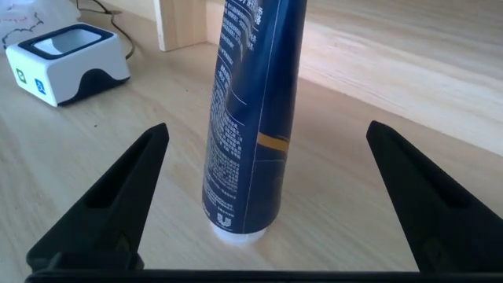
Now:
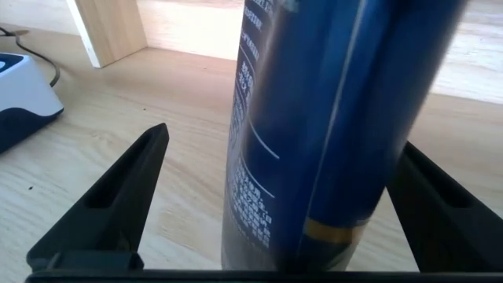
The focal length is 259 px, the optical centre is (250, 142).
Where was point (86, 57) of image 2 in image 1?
[156, 41]
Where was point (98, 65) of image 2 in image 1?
[164, 49]
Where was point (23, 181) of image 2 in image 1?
[92, 121]
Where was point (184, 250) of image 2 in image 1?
[181, 191]
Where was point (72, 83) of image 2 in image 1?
[142, 60]
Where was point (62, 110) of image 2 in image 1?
[129, 78]
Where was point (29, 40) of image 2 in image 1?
[120, 20]
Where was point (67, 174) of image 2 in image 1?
[120, 124]
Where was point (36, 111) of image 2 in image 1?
[111, 74]
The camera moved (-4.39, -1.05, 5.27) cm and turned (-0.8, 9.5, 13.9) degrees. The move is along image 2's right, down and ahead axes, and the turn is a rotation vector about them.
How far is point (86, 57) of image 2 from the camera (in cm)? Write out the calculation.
Match in image 1: (156, 41)
Lens distortion: small
With the camera's turn undone = (156, 41) rotated by (0.8, -9.5, -13.9) degrees = (79, 61)
Shift in x = 79 − 86 = -7 px, too small to triangulate
Depth ≈ 43.3 cm
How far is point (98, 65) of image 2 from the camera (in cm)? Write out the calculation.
Match in image 1: (164, 49)
Lens distortion: small
With the camera's turn undone = (164, 49) rotated by (0.8, -9.5, -13.9) degrees = (90, 68)
Shift in x = 90 − 98 = -8 px, too small to triangulate
Depth ≈ 39.5 cm
